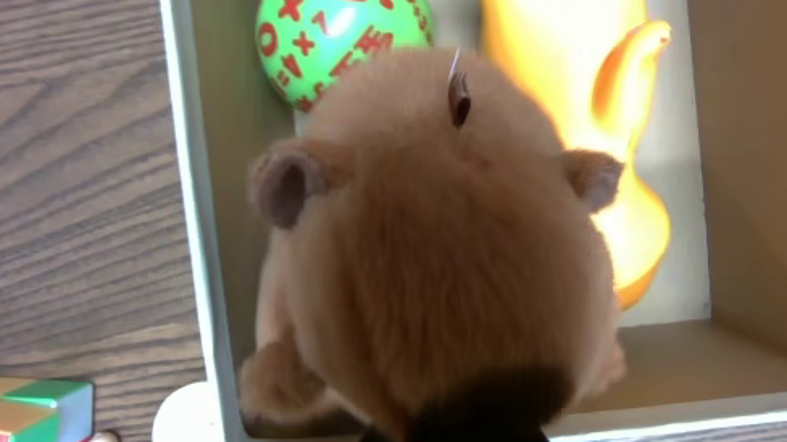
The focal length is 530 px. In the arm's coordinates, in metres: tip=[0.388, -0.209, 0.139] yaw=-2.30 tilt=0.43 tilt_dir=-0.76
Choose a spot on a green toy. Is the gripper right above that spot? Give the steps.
Green toy: at (345, 7)
Going straight down, the gripper lands at: (454, 420)
Error right in the image: about -0.036 m
Error up in the image: about 0.106 m
Image right, in the arm's axes = (cos(yaw), sin(yaw)) = (cos(-2.30), sin(-2.30)) = (-0.666, -0.746)
Image up, in the arm's axes = (-sin(yaw), cos(yaw)) = (0.746, -0.666)
Move = error right * image right + error up * image up = -0.036 * (-0.666, -0.746) + 0.106 * (0.746, -0.666) = (0.103, -0.044) m
Goal = tip + move = (0.388, -0.209) + (0.103, -0.044) = (0.491, -0.253) m
Distance to move = sqrt(0.103^2 + (-0.044)^2) = 0.112 m
Lined up (within 0.02 m)? 0.112 >= 0.02, so no
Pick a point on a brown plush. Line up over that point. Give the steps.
Brown plush: at (437, 307)
Going straight down, the gripper lands at: (454, 420)
Error right in the image: about -0.003 m
Error up in the image: about 0.024 m
Image right, in the arm's axes = (cos(yaw), sin(yaw)) = (cos(-2.30), sin(-2.30)) = (-0.666, -0.746)
Image up, in the arm's axes = (-sin(yaw), cos(yaw)) = (0.746, -0.666)
Move = error right * image right + error up * image up = -0.003 * (-0.666, -0.746) + 0.024 * (0.746, -0.666) = (0.020, -0.014) m
Goal = tip + move = (0.388, -0.209) + (0.020, -0.014) = (0.408, -0.223) m
Distance to move = sqrt(0.020^2 + (-0.014)^2) = 0.024 m
Lined up already (within 0.02 m)? 0.024 >= 0.02, so no
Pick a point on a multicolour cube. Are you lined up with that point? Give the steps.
Multicolour cube: at (15, 420)
Going straight down, the gripper lands at: (454, 420)
Error right in the image: about -0.170 m
Error up in the image: about -0.042 m
Image right, in the arm's axes = (cos(yaw), sin(yaw)) = (cos(-2.30), sin(-2.30)) = (-0.666, -0.746)
Image up, in the arm's axes = (-sin(yaw), cos(yaw)) = (0.746, -0.666)
Move = error right * image right + error up * image up = -0.170 * (-0.666, -0.746) + (-0.042) * (0.746, -0.666) = (0.082, 0.155) m
Goal = tip + move = (0.388, -0.209) + (0.082, 0.155) = (0.470, -0.054) m
Distance to move = sqrt(0.082^2 + 0.155^2) = 0.175 m
Lined up (within 0.02 m)? 0.175 >= 0.02, so no
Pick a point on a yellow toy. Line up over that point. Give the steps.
Yellow toy: at (574, 41)
Going straight down, the gripper lands at: (454, 420)
Error right in the image: about 0.039 m
Error up in the image: about 0.097 m
Image right, in the arm's axes = (cos(yaw), sin(yaw)) = (cos(-2.30), sin(-2.30)) = (-0.666, -0.746)
Image up, in the arm's axes = (-sin(yaw), cos(yaw)) = (0.746, -0.666)
Move = error right * image right + error up * image up = 0.039 * (-0.666, -0.746) + 0.097 * (0.746, -0.666) = (0.046, -0.094) m
Goal = tip + move = (0.388, -0.209) + (0.046, -0.094) = (0.434, -0.303) m
Distance to move = sqrt(0.046^2 + (-0.094)^2) = 0.105 m
Lined up already (within 0.02 m)? 0.105 >= 0.02, so no
